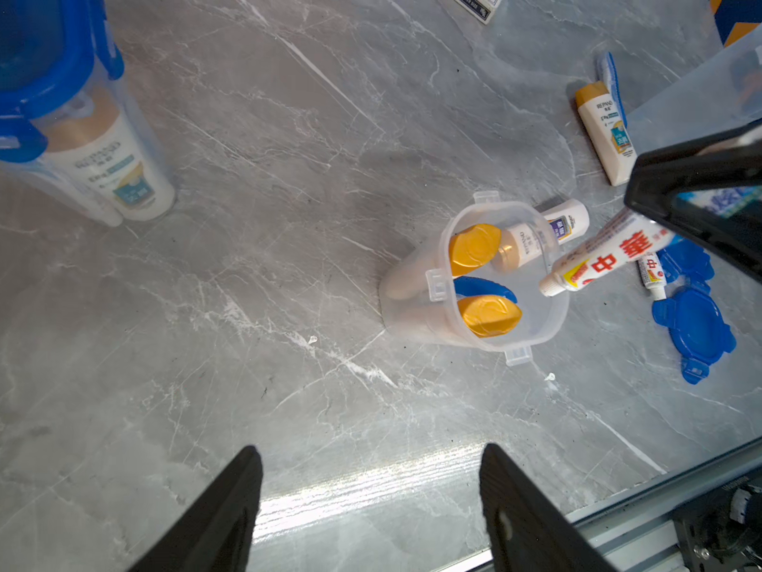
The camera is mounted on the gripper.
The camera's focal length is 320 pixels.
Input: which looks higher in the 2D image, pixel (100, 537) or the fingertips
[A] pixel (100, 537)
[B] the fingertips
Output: B
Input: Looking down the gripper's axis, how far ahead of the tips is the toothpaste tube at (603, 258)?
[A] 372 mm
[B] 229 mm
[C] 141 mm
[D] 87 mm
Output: D
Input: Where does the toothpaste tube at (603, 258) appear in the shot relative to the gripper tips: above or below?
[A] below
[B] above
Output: B
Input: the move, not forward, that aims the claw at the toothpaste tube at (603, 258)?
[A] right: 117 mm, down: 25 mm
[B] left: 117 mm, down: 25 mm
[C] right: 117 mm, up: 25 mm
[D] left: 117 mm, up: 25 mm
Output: C
